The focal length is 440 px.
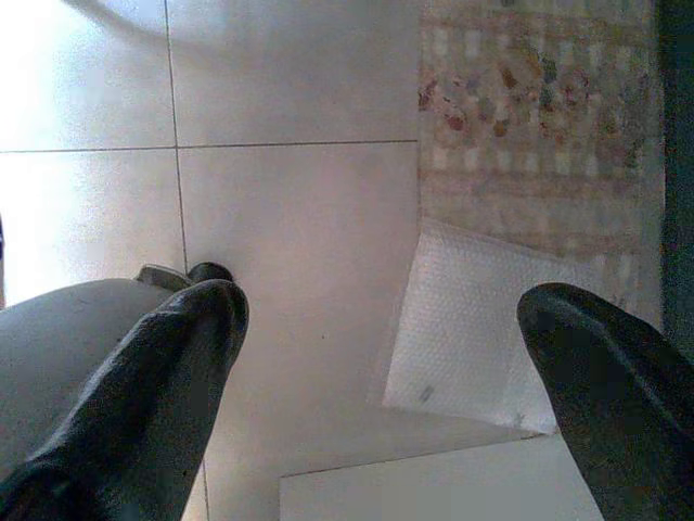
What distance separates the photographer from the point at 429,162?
0.664m

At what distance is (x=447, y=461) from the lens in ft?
2.266

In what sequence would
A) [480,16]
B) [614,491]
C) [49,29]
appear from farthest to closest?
[480,16]
[49,29]
[614,491]

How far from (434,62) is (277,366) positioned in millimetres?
511

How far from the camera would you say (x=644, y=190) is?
28.98 inches

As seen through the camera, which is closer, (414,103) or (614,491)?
(614,491)

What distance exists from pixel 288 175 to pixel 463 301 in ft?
1.088

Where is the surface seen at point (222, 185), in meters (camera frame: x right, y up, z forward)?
(-0.174, 0.103, 0.615)

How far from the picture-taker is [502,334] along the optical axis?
0.709m

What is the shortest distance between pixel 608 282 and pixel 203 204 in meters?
0.667

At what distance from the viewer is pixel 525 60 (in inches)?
26.56

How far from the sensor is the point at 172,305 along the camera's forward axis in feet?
0.271

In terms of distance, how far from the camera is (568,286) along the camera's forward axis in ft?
0.305

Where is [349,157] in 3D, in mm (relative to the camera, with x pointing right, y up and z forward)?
(4, 147, 642)

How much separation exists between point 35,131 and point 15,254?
0.165 meters

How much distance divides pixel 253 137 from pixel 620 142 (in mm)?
595

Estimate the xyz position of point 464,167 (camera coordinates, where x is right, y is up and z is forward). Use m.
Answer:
(0.182, 0.140, 0.674)

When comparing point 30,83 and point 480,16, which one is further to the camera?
point 480,16

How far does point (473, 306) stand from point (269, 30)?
0.506 m

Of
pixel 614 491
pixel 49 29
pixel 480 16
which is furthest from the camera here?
pixel 480 16

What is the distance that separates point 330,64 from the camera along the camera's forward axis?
0.623m

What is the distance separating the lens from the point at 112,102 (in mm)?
582
